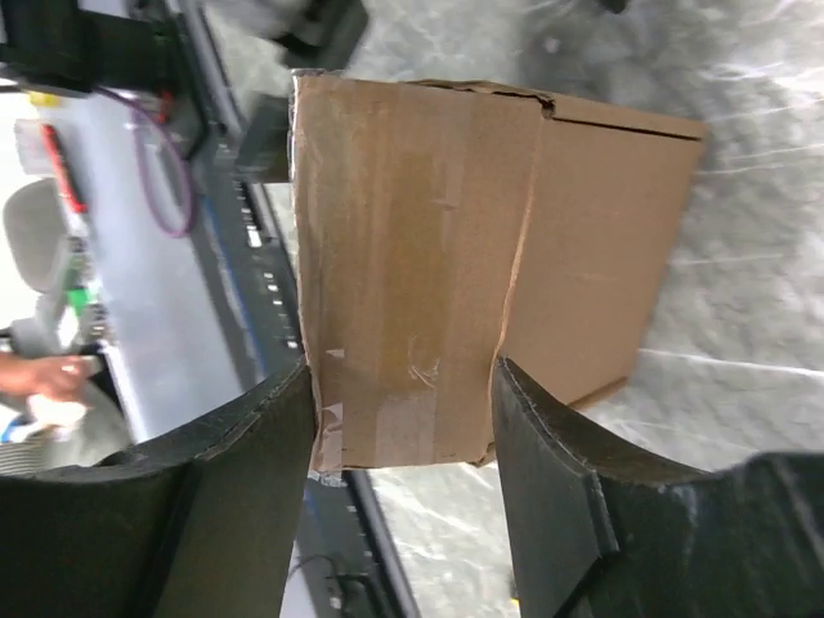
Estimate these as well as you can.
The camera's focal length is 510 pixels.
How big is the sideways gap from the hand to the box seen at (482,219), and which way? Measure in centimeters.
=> My estimate is 2.1 cm to the right.
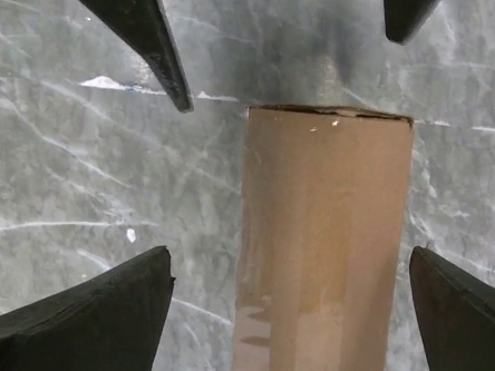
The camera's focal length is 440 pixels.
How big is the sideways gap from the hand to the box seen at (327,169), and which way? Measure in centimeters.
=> My estimate is 1.3 cm to the right.
